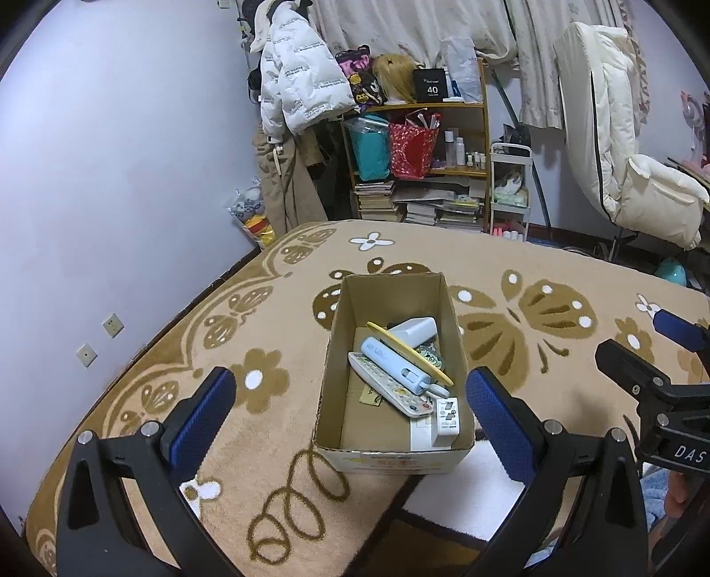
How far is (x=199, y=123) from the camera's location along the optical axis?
1.04 meters

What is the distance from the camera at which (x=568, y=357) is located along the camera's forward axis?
0.32 m

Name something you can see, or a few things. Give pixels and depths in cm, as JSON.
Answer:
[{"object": "remote", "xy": [388, 386], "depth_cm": 31.1}, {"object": "cardboard box", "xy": [337, 337], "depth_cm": 32.9}, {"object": "blanket", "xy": [533, 355], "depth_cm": 34.3}, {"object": "charger", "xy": [447, 422], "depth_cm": 24.3}, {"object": "shelf", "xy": [459, 171], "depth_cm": 108.5}]

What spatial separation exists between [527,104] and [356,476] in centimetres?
145.1

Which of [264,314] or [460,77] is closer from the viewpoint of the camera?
[264,314]

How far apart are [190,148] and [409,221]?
46.60 inches

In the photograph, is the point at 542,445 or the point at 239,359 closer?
the point at 542,445

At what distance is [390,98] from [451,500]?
141.9 cm

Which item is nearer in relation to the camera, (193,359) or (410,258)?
(193,359)

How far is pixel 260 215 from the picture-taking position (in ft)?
4.45

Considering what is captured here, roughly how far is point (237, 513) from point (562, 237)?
1764mm

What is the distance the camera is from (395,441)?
0.29 metres

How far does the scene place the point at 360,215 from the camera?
1408 millimetres

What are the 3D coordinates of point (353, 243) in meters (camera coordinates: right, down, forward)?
(0.004, -0.116, 0.670)

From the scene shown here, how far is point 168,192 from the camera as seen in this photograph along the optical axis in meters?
1.02

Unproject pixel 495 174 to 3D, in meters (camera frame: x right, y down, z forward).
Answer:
(0.698, -0.561, 1.113)

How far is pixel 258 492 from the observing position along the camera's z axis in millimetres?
252

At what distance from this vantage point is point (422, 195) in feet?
4.11
